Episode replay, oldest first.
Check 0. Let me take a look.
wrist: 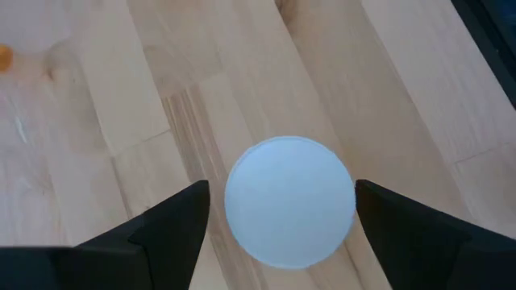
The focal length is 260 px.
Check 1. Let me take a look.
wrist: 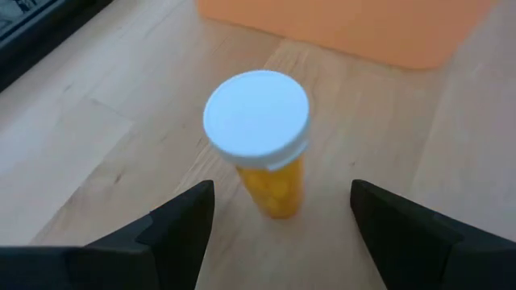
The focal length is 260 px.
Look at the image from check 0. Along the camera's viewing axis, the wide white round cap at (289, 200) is 9 cm out.
